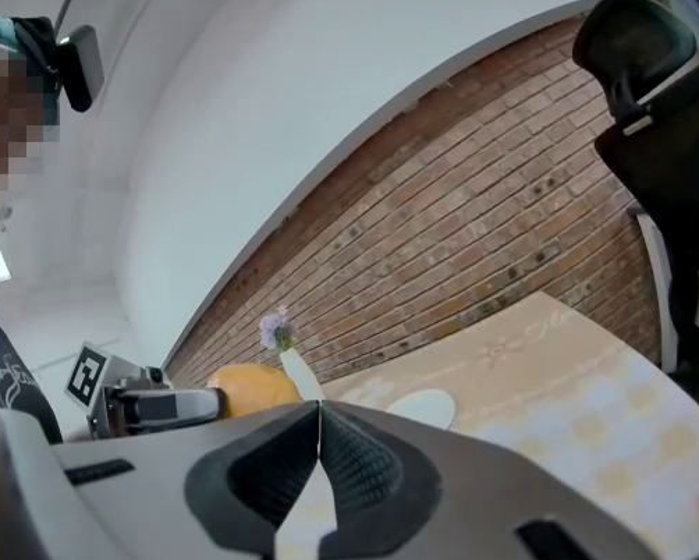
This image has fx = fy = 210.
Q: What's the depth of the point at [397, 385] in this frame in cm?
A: 49.9 cm
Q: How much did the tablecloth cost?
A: I can't tell the tablecloth's price from a photo.
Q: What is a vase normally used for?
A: Holding flowers.
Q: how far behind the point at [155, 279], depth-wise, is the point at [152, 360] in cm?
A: 50.1 cm
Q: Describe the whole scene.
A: A gripper with dark, textured finger pads is in the foreground, over a table with a pale checked cloth. On the table are a white plate, a rounded orange object and some purple flowers in a white holder, with another gripper-like device carrying a black and white marker nearby. Behind the table is a brick wall with a white surface above it, and part of a person is visible at the upper left.
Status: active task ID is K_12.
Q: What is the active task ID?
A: The active task ID is K_12.
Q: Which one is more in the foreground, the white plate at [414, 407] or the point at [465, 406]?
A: The point at [465, 406]
